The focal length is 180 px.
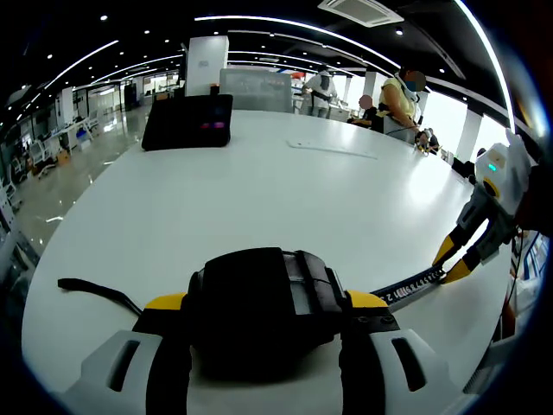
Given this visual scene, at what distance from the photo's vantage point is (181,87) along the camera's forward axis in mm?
3740

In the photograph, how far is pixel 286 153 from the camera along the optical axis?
0.409m

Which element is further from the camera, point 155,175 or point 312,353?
point 155,175

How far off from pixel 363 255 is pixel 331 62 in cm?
708.9

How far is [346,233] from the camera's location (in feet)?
0.735

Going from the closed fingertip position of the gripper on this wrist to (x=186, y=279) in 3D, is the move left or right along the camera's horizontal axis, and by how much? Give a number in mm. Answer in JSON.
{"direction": "left", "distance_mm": 81}

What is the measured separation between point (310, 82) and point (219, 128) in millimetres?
2632

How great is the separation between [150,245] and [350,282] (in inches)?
8.50

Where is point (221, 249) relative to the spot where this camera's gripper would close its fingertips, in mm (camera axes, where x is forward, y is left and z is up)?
(63, 55, 20)

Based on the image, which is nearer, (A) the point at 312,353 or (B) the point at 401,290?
(A) the point at 312,353

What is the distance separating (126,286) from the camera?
4.77 inches

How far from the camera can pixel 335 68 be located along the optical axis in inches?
184.93

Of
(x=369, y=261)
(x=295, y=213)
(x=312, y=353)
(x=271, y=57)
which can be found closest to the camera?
(x=312, y=353)

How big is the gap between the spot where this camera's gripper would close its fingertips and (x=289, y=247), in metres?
0.081

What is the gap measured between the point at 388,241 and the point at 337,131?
65.0cm

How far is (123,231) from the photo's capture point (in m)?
0.171

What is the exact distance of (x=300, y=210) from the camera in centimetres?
24.6

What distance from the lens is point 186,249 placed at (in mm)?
171

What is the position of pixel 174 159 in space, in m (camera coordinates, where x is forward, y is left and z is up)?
(0.332, 0.205, 0.108)

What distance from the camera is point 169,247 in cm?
16.8

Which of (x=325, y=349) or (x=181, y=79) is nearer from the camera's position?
(x=325, y=349)

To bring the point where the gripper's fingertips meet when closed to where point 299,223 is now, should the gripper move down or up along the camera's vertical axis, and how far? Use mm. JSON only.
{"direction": "up", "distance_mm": 43}

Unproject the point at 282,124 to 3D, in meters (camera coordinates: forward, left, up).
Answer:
(0.670, -0.040, 0.348)

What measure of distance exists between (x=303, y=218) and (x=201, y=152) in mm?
274

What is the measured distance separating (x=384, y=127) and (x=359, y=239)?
1.383m

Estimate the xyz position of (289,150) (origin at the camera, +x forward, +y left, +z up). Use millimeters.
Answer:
(422, -41, 145)

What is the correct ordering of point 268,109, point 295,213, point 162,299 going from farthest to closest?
1. point 268,109
2. point 295,213
3. point 162,299
